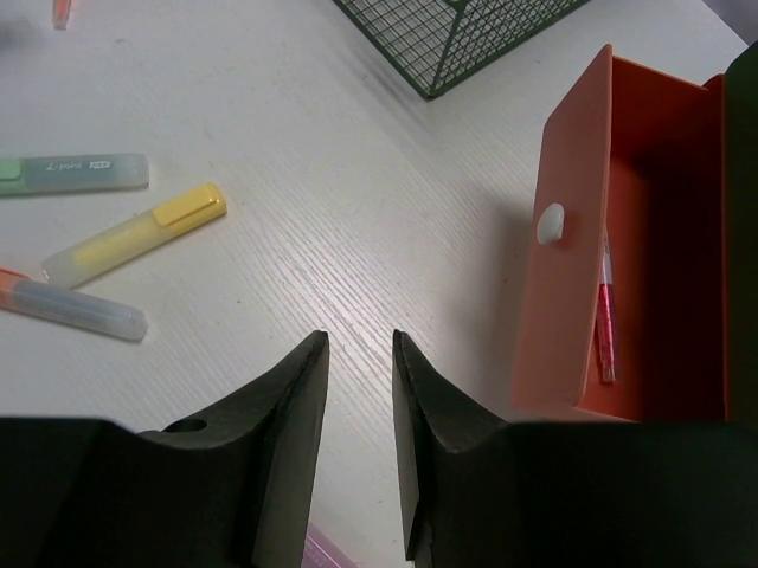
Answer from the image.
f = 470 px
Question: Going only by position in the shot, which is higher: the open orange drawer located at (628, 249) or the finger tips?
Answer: The open orange drawer located at (628, 249).

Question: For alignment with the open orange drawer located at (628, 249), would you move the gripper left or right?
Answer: Right.

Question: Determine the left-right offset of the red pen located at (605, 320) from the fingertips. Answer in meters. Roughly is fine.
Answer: Right: 0.13 m.

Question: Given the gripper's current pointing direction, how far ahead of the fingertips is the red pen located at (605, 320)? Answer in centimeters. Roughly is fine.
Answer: 7 cm.

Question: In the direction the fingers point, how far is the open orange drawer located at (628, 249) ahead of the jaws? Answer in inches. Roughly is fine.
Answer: 4 in.

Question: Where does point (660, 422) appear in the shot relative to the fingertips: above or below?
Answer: Below.

